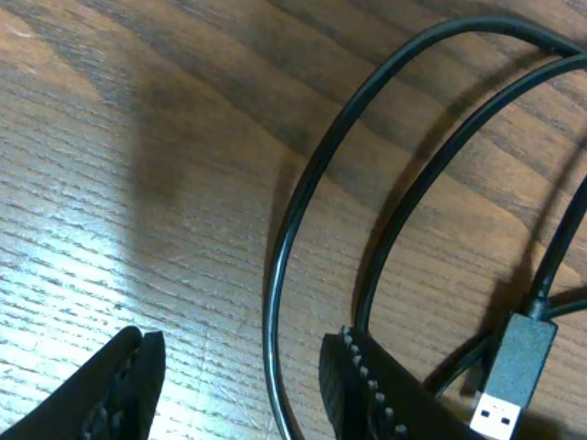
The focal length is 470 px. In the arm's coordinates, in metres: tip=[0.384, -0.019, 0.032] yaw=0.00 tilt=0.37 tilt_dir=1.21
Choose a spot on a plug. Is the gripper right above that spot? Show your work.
Plug: at (529, 337)
Where the gripper would land: (222, 290)
Gap right in the picture: about 0.093 m
Gap up in the picture: about -0.014 m
Picture right, in the arm's axes = (cos(yaw), sin(yaw)) = (cos(0.00), sin(0.00)) = (1.000, 0.000)
Picture up, in the arm's axes = (-sin(yaw), cos(yaw)) = (0.000, 1.000)
Move = gap right * picture right + gap up * picture up = 0.093 * (1.000, 0.000) + (-0.014) * (0.000, 1.000) = (0.093, -0.014) m
Goal = tip + move = (0.384, -0.019) + (0.093, -0.014) = (0.477, -0.033) m
Distance to move = sqrt(0.093^2 + (-0.014)^2) = 0.094 m
Lined up (within 0.02 m)? 0.094 >= 0.02, so no
